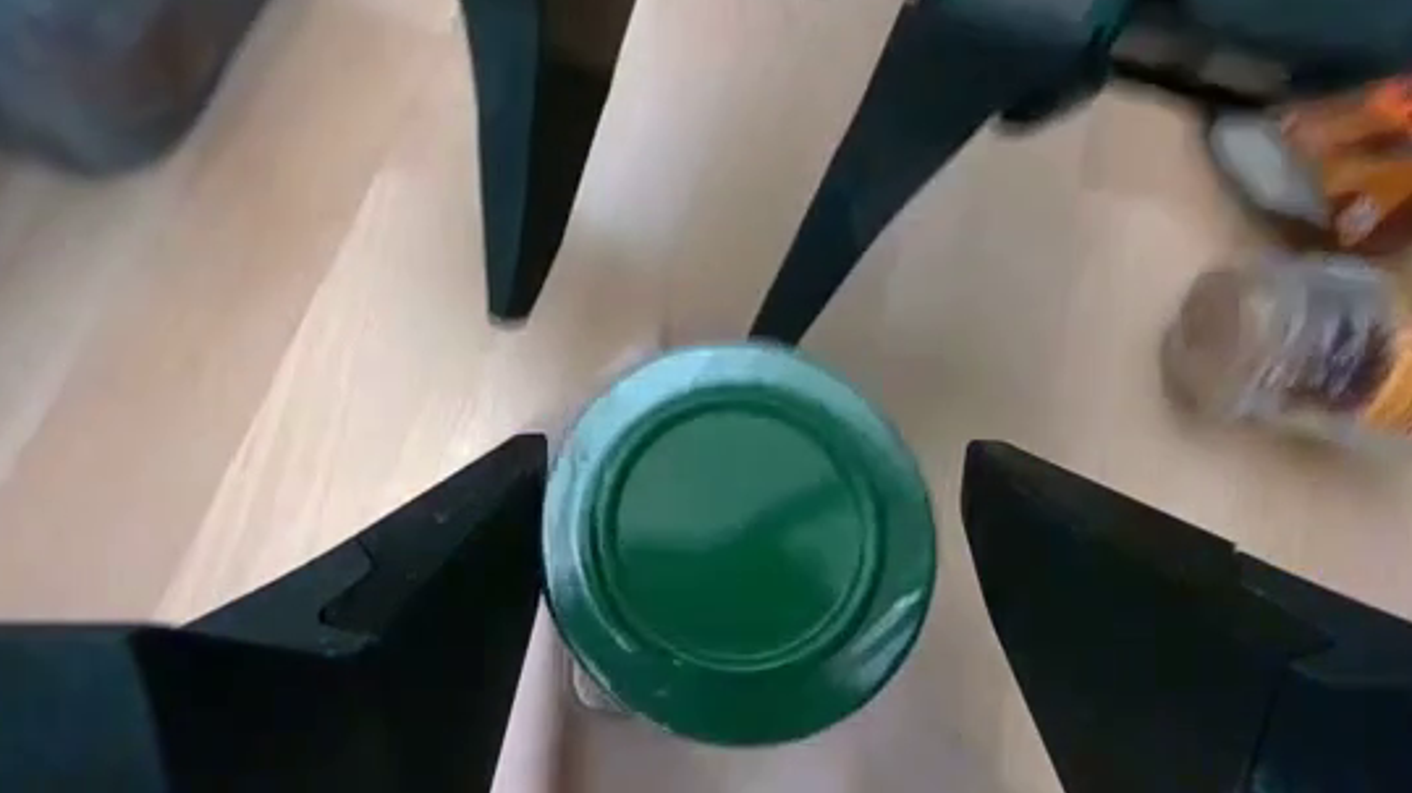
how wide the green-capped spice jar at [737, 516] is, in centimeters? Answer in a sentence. The real-world width of the green-capped spice jar at [737, 516] is close to 4.1 cm.
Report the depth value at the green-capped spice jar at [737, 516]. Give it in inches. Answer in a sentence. The estimated depth of the green-capped spice jar at [737, 516] from the camera is 3.5 in.
